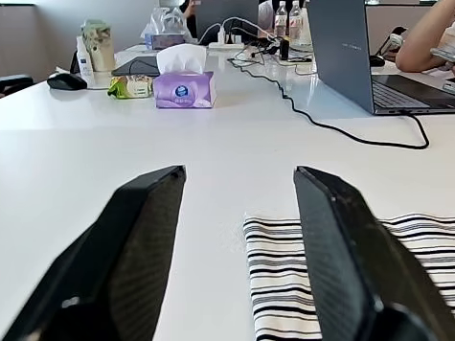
Measure longest side of the white tissue.
=> 10.2 centimeters
Range to the purple tissue box near 176,90?
=> 58.9 centimeters
I'd like to know the distance between the purple tissue box near 176,90 and the white tissue near 181,58.
=> 7.0 centimeters
Checking: how far is the white tissue from my camera right now?
=> 60.2 centimeters
Does the white tissue measure less than 3 centimeters from side to side?
=> nope
